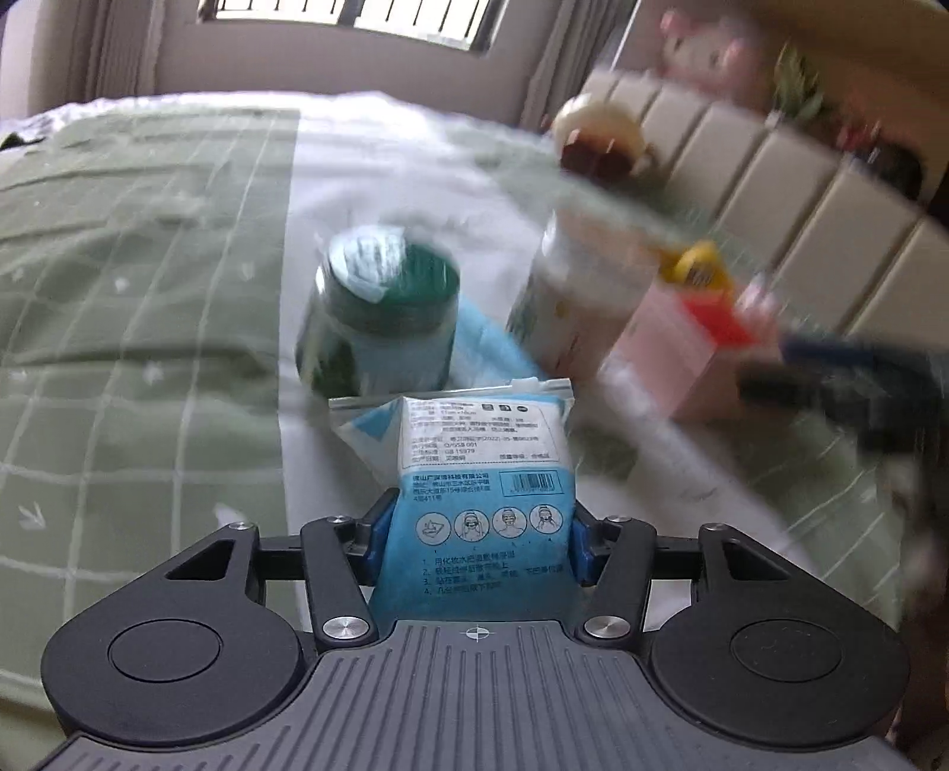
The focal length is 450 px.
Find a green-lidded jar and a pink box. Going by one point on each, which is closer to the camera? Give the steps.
Green-lidded jar: at (384, 300), depth: about 18.2 cm
Pink box: at (690, 373), depth: about 27.9 cm
Compare the depths: 18.2 < 27.9
Answer: green-lidded jar
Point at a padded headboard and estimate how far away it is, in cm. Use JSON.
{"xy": [782, 191], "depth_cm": 63.5}
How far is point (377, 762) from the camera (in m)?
0.035
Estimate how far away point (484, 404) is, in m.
0.131
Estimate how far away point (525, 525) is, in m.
0.109
